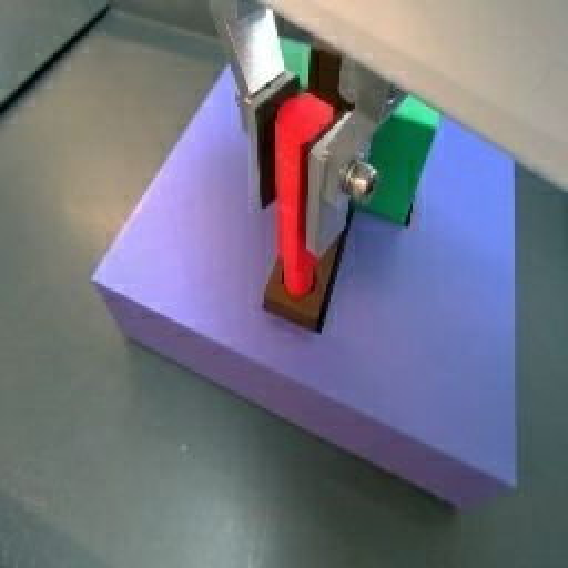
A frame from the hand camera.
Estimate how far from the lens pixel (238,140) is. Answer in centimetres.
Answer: Pixel (238,140) sits about 25.0 cm away.
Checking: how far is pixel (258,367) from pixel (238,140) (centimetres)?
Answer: Close to 13.2 cm.
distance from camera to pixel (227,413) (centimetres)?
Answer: The camera is 21.9 cm from pixel (227,413).
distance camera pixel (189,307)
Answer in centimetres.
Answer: I'd say 19.1 cm.
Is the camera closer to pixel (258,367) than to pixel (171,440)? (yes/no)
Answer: Yes.
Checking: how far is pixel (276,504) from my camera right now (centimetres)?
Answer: 19.7 cm from the camera.
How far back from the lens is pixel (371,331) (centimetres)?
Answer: Pixel (371,331) sits about 18.5 cm away.
